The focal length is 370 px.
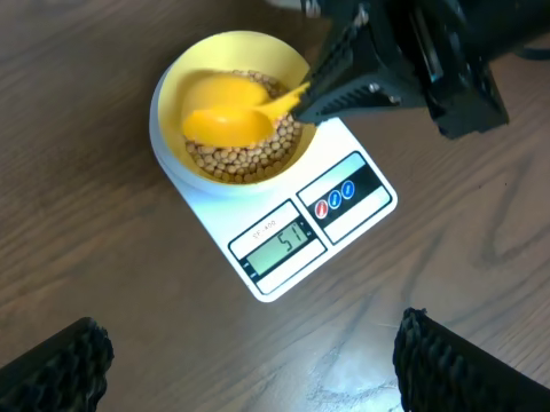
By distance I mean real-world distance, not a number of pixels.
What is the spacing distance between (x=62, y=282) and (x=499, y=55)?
0.355 m

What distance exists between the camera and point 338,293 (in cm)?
33.0

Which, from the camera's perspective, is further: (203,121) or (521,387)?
(203,121)

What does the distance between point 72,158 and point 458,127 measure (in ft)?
1.055

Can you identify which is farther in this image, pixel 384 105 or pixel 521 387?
pixel 384 105

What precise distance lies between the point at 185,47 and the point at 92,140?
129 mm

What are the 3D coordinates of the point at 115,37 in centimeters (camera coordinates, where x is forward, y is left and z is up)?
(36.4, 16.1, 17.0)

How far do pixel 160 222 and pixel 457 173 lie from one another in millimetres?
277

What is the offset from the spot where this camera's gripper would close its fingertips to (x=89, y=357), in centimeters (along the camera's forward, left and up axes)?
(-1.0, 3.7, -0.2)

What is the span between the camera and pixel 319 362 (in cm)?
32.0

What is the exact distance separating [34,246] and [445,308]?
14.64 inches

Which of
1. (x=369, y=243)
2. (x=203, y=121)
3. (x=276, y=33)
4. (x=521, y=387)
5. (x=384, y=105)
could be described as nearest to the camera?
(x=521, y=387)

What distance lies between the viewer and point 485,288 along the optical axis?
1.107ft

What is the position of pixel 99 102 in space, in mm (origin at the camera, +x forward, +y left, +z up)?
(352, 172, 101)

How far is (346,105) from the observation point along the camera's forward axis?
22.6 cm

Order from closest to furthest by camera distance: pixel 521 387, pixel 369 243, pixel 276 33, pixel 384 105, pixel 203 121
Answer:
pixel 521 387 < pixel 384 105 < pixel 203 121 < pixel 369 243 < pixel 276 33

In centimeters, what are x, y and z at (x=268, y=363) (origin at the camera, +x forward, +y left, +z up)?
(31.8, 0.6, -13.5)

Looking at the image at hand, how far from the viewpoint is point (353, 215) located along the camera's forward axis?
32.5cm

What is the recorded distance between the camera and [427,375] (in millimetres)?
84

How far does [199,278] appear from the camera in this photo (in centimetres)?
32.8

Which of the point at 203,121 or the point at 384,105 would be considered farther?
the point at 203,121

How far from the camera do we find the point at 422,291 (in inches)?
13.15

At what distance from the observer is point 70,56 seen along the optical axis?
359 mm

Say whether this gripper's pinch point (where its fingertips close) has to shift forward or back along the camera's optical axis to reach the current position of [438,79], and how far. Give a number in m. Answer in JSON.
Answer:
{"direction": "forward", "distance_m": 0.062}

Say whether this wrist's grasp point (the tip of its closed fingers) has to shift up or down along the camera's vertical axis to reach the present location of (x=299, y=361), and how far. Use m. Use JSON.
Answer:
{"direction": "down", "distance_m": 0.099}

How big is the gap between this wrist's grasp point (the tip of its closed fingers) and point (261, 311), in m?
0.238

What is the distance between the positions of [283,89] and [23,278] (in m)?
0.285
